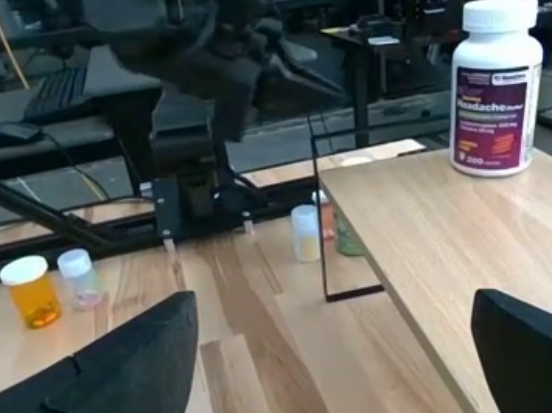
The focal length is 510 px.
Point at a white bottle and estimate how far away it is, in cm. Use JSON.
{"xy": [499, 55], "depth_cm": 35.9}
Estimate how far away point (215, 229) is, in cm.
68.4
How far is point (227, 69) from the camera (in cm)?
40.6
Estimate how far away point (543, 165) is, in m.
0.422
